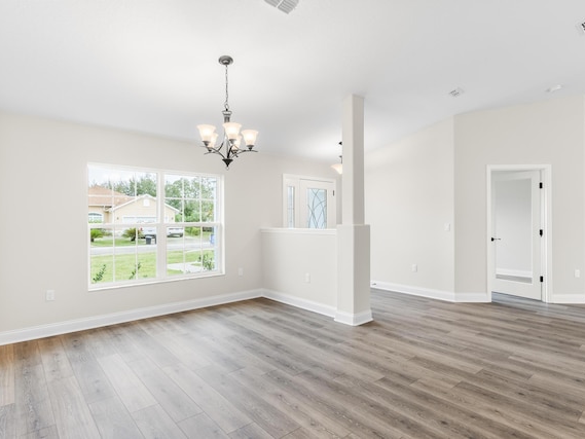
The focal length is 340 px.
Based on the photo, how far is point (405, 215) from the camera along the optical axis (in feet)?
19.5

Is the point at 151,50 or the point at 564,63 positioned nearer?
the point at 151,50

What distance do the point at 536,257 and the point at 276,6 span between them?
5256 millimetres

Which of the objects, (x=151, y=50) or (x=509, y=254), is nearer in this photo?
(x=151, y=50)

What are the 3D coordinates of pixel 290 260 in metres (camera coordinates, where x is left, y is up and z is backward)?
(0.03, -0.65, -5.32)

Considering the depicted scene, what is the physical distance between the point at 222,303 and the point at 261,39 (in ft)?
12.5

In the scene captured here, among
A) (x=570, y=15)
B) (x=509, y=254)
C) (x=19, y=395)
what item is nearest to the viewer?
(x=19, y=395)

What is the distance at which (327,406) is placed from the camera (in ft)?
7.72

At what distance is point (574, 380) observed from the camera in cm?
263

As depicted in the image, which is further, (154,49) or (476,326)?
(476,326)

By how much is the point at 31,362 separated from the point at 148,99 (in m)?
2.87

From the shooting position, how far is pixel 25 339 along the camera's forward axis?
3786mm

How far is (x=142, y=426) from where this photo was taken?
2.19m

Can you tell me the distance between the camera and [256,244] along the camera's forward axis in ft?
19.1

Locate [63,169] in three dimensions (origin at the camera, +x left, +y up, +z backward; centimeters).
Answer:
(269, 59, -405)

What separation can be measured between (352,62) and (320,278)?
9.12ft

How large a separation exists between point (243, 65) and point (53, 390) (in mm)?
3229

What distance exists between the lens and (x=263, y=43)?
9.89ft

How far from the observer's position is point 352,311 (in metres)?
4.13

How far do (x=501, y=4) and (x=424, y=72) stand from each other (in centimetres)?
101

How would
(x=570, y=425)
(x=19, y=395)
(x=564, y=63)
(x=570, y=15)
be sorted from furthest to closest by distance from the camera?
(x=564, y=63) > (x=570, y=15) > (x=19, y=395) > (x=570, y=425)

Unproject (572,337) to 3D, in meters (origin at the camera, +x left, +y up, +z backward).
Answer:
(-3.04, -1.29, -3.59)

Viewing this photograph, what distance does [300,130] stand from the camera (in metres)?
5.15
